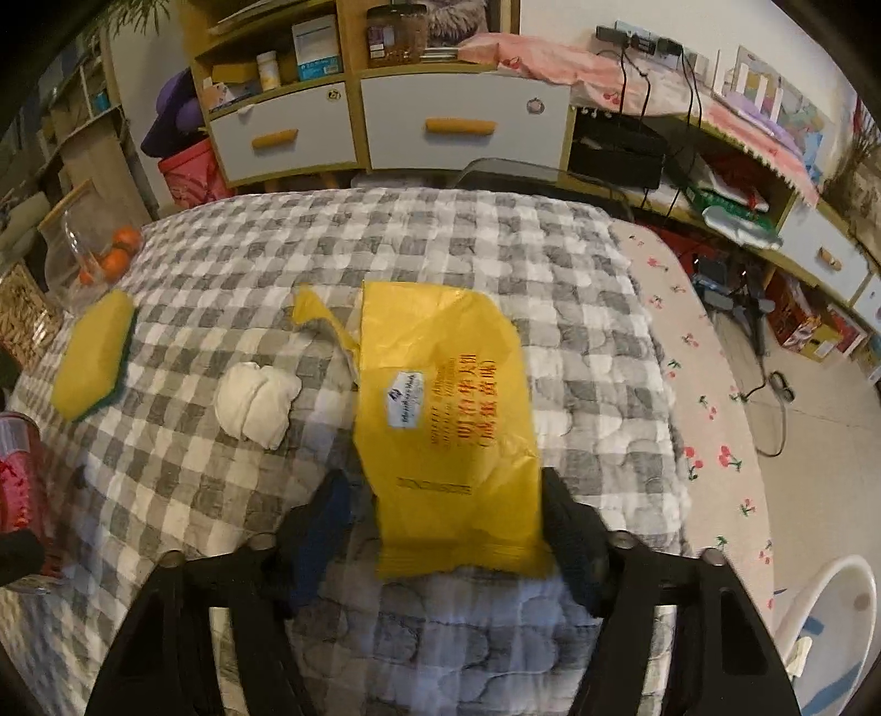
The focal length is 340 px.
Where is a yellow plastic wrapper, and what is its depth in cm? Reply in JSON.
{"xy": [441, 408], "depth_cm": 11.5}
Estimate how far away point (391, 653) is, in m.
0.09
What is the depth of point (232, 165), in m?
0.55
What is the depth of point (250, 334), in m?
0.16
